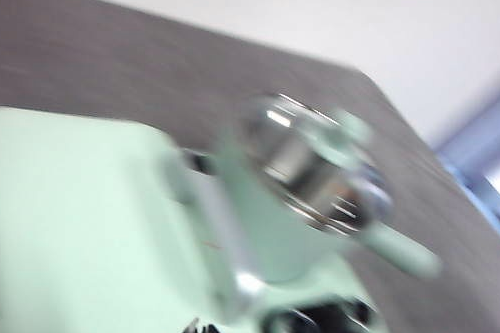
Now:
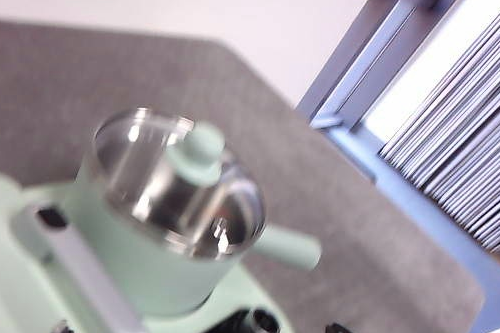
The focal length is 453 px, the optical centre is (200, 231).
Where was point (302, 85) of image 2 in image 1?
[435, 130]
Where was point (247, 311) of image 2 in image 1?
[346, 303]
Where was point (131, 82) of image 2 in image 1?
[269, 89]
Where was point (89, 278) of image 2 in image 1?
[219, 214]
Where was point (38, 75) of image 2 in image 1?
[190, 68]
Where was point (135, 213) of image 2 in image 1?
[266, 174]
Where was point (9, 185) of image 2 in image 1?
[161, 138]
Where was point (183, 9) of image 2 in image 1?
[330, 33]
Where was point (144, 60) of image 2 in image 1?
[284, 73]
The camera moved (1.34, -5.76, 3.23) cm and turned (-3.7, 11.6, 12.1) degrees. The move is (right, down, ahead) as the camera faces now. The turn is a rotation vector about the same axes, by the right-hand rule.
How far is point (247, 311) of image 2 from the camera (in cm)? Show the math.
In image 1: (346, 303)
Lens distortion: small
With the camera's turn undone = (346, 303) rotated by (3.7, -11.6, -12.1) degrees = (258, 250)
Disparity in y = 250 − 311 = -61 px
Pixels from centre = 250 − 231 = 19 px
Depth = (focal length × move down − pixels from centre × move ahead) / disparity = (453 × (-5.76) − 19 × 3.23) / (-61) = (-2609.28 − 61.37) / (-61) = -2670.65 / (-61) = 43.8 cm
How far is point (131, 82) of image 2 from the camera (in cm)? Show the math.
In image 1: (269, 89)
Lens distortion: small
With the camera's turn undone = (269, 89) rotated by (3.7, -11.6, -12.1) degrees = (143, 55)
Disparity in y = 55 − 82 = -27 px
Pixels from centre = 55 − 231 = -176 px
Depth = (focal length × move down − pixels from centre × move ahead) / disparity = (453 × (-5.76) − (-176) × 3.23) / (-27) = (-2609.28 − (-568.48)) / (-27) = -2040.8 / (-27) = 75.6 cm
